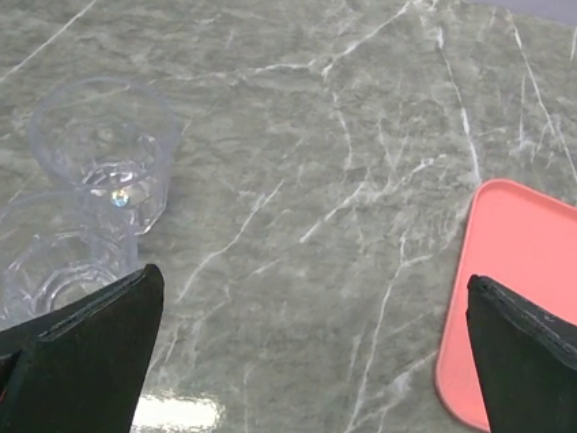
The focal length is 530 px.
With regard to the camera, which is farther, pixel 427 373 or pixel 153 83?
pixel 153 83

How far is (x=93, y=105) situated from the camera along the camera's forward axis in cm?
44.2

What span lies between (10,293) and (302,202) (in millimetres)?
218

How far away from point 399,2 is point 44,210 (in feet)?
1.363

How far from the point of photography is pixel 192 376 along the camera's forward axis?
36.0 centimetres

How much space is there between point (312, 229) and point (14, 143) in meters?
0.236

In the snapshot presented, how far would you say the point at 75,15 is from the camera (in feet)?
1.608

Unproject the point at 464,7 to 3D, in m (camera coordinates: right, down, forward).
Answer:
(0.201, -0.238, 0.592)

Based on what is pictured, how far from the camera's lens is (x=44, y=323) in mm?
106

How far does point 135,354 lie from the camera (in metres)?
0.134

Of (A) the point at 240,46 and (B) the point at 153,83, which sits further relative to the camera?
(A) the point at 240,46

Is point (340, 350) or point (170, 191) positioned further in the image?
point (170, 191)

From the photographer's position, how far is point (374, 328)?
39.5 cm

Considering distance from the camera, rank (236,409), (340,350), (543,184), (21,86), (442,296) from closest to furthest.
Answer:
1. (236,409)
2. (340,350)
3. (442,296)
4. (21,86)
5. (543,184)

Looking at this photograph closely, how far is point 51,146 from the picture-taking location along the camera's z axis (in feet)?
1.383

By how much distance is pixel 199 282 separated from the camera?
39.2cm

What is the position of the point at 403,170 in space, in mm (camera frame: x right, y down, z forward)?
(103, -40, 468)

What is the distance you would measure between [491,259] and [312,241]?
0.154 meters

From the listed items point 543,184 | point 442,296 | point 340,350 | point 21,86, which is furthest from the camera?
point 543,184

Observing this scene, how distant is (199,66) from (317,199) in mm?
166

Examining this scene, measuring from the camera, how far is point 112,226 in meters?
0.400

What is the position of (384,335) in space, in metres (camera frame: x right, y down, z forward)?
(0.072, 0.089, 0.393)

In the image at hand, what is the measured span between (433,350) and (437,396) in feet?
0.111
